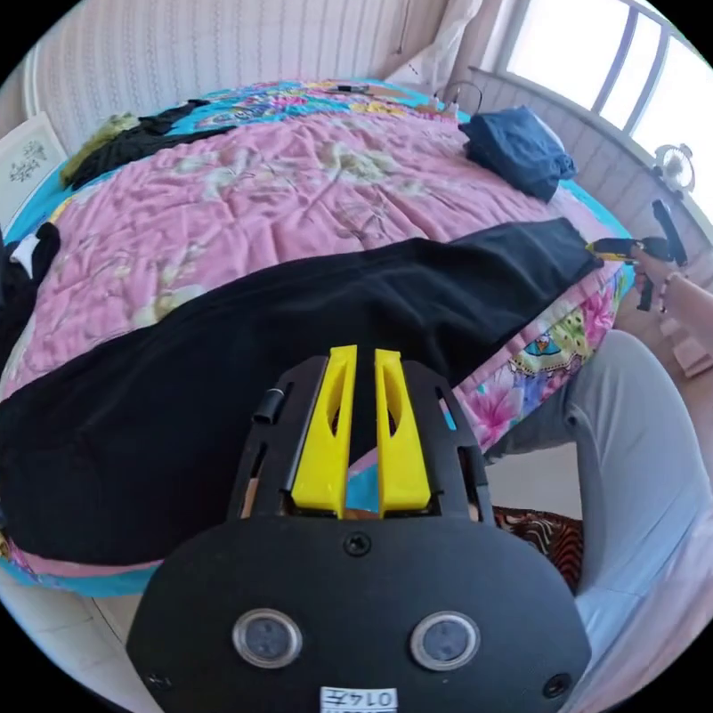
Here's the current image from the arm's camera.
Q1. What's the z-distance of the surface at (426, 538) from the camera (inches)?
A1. around 1.9 in

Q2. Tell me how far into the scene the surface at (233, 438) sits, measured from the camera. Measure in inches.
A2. around 8.0 in

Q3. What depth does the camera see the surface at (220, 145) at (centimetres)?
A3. around 47.6 cm

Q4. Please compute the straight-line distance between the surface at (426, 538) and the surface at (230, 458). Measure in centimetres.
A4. around 20.0 cm

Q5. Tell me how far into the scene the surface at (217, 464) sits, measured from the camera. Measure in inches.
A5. around 7.6 in

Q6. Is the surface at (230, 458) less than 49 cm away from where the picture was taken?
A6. yes

